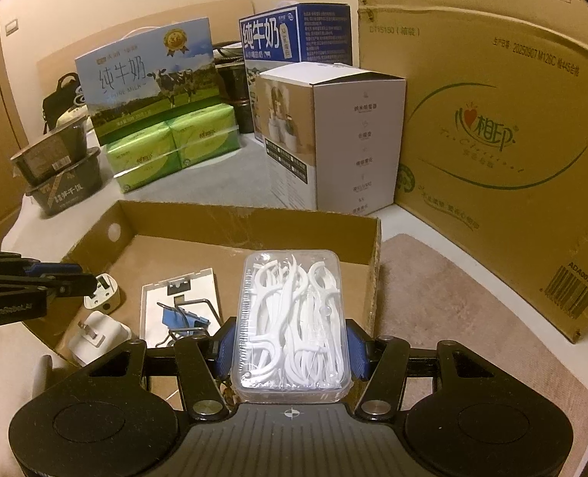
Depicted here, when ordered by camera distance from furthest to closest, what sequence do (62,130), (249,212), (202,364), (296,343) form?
(62,130) → (249,212) → (296,343) → (202,364)

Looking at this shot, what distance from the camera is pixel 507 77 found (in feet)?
0.572

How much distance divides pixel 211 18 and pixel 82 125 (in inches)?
53.35

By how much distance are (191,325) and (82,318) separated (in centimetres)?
16.6

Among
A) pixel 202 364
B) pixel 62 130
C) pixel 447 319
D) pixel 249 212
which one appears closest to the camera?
pixel 202 364

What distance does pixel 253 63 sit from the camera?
1.536 feet

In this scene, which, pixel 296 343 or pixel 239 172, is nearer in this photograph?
pixel 296 343

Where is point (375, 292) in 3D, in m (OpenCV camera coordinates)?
(0.059, 0.039, 0.201)

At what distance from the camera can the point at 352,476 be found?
0.117ft

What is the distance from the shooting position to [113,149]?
435mm

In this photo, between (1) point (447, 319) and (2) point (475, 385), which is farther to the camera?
(1) point (447, 319)

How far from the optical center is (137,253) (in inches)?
13.67

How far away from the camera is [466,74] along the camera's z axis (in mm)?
212

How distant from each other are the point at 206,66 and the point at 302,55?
0.255 metres

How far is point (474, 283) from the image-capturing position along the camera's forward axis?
27.4cm

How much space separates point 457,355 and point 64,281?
0.289 m

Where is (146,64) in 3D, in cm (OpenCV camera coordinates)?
(-27.9, -34.0, 42.3)

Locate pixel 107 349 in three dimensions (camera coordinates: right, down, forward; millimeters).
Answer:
(-174, 100, 211)

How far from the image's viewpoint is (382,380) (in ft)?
0.218

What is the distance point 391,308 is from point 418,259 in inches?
3.16

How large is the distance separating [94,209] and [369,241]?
505mm

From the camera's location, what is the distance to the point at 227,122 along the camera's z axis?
0.529 metres

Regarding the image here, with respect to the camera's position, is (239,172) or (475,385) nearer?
(475,385)
